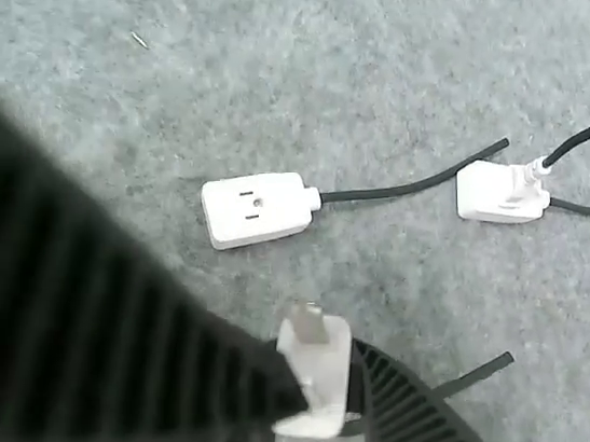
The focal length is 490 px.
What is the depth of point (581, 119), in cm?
33.5
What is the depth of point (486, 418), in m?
0.269
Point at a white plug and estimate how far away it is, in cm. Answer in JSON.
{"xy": [262, 207], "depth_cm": 23.3}
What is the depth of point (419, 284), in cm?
27.1
